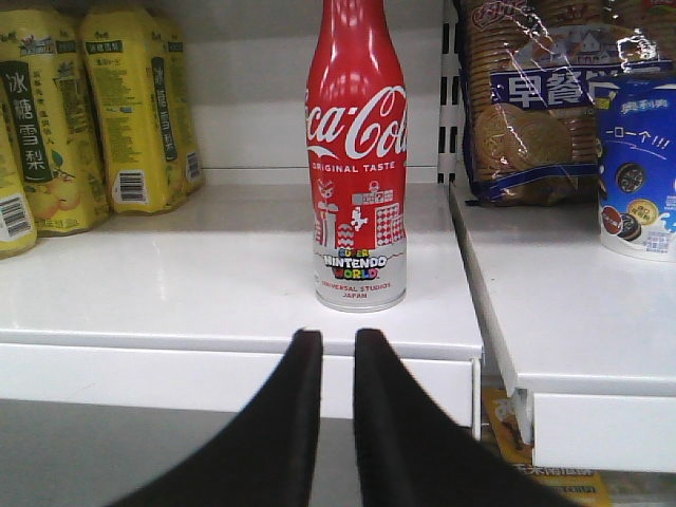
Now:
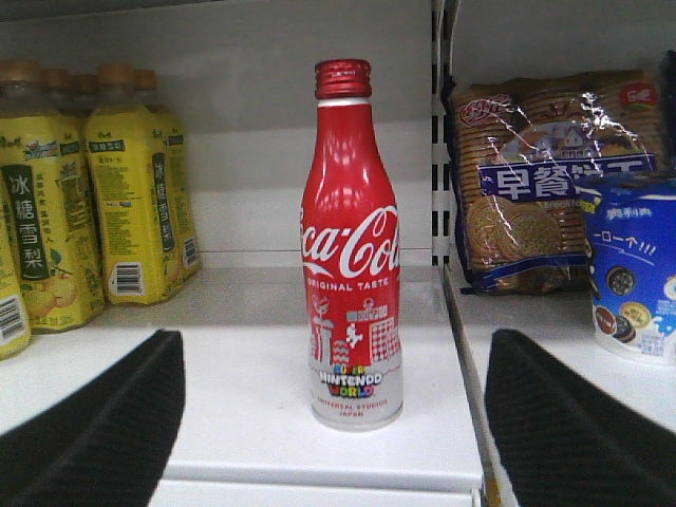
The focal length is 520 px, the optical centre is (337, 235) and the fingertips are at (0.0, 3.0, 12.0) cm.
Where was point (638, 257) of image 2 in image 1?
[650, 151]
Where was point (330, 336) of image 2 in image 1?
[334, 220]
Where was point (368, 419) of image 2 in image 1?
[371, 301]
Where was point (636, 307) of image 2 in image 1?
[644, 204]
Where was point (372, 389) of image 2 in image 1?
[376, 271]
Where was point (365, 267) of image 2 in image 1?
[372, 148]
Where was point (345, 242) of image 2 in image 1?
[352, 121]
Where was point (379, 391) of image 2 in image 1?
[383, 274]
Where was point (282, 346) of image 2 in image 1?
[286, 248]
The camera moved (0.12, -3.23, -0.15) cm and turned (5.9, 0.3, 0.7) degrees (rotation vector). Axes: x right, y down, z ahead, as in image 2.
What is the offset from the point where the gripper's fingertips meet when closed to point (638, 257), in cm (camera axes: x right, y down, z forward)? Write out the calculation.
In image 1: (650, 151)
Lens distortion: small
Without the rotation = (650, 151) rotated by (-5.9, -0.3, -0.7) degrees = (642, 202)
Disparity in y = 202 - 257 = -55 px
Pixels from centre = 202 - 235 = -33 px
Depth = (focal length * move down - pixels from centre * move ahead) / disparity = (520 * (-3.23) - (-33) * (-0.15)) / (-55) = (-1679.6 - 4.95) / (-55) = -1684.55 / (-55) = 30.6 cm
Right of the camera ~ 17.6 cm
Down from the camera ~ 1.3 cm
Offset = (right, down, depth) - fingertips = (17.6, 1.3, 30.6) - (0.0, 3.0, 12.0) = (17.6, -1.7, 18.6) cm
Would the fingertips close on that exact spot? no
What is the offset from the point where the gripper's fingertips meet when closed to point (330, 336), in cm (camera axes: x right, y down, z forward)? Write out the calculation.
In image 1: (334, 220)
Lens distortion: small
Without the rotation = (334, 220) rotated by (-5.9, -0.3, -0.7) degrees = (331, 274)
Disparity in y = 274 - 336 = -62 px
Pixels from centre = 274 - 235 = 39 px
Depth = (focal length * move down - pixels from centre * move ahead) / disparity = (520 * (-3.23) - 39 * (-0.15)) / (-62) = (-1679.6 - (-5.85)) / (-62) = -1673.75 / (-62) = 27.0 cm
Right of the camera = (x - centre x) * depth / focal length = (330 - 337) * 27.0 / 520 = -0.4 cm
Down from the camera = (y - centre y) * depth / focal length = (336 - 235) * 27.0 / 520 = 5.2 cm
Offset = (right, down, depth) - fingertips = (-0.4, 5.2, 27.0) - (0.0, 3.0, 12.0) = (-0.4, 2.2, 15.0) cm
Would the fingertips close on that exact spot? no
